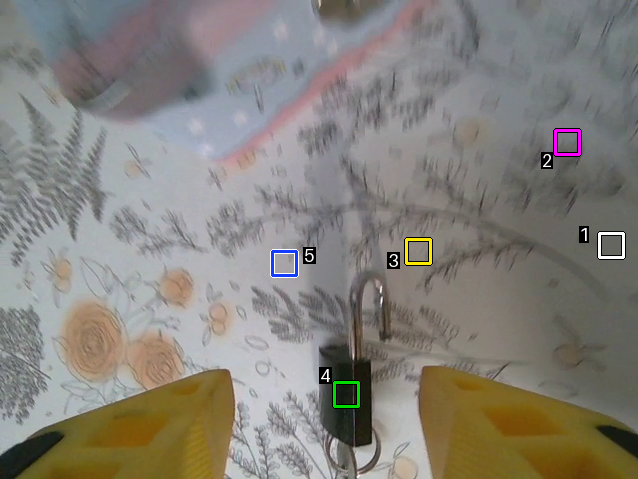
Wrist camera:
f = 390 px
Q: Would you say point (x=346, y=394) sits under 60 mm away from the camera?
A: No.
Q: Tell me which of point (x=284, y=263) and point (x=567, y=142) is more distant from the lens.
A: point (x=284, y=263)
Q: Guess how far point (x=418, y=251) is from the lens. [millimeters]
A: 153
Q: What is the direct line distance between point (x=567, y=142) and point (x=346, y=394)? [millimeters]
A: 121
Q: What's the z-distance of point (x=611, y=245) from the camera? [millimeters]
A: 134
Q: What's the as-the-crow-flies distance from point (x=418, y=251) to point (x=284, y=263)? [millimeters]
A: 57
